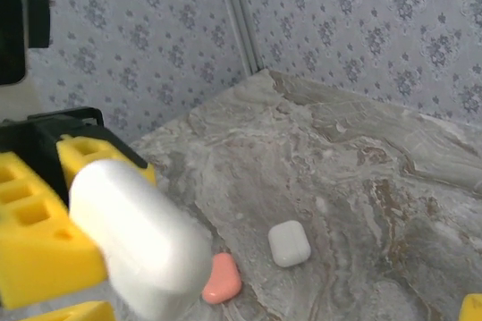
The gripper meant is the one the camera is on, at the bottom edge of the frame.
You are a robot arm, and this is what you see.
**Question:** Relative to the gripper, how far over to the left or right is the white charging case at column 156, row 249? (in metres)
**Answer:** 0.040 to the left

**Question:** Distance the end effector must still advance to draw even with the white charging case at column 156, row 249? (in metres) Number only.
**Answer:** 0.018

